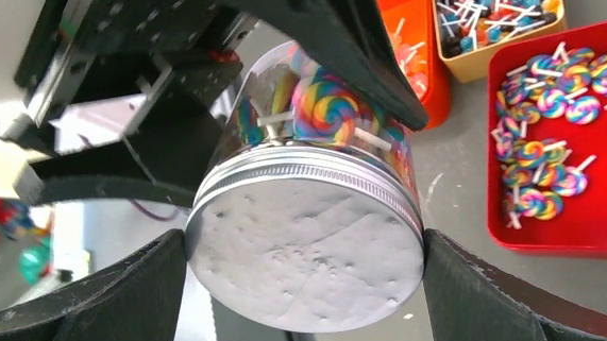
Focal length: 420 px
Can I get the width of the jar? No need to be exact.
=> about 8 cm
